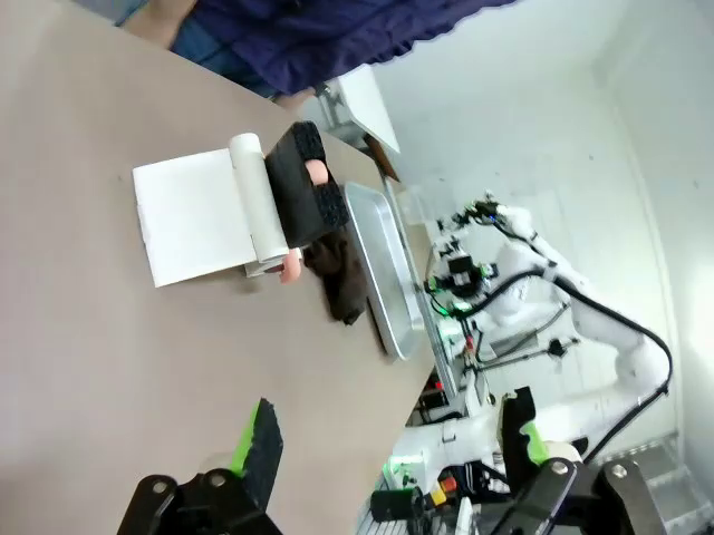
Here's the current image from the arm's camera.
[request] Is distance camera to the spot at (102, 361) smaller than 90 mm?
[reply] Nope.
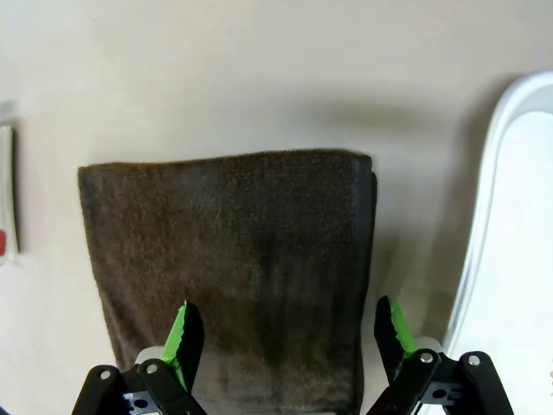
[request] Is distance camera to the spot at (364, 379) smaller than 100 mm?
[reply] Nope.
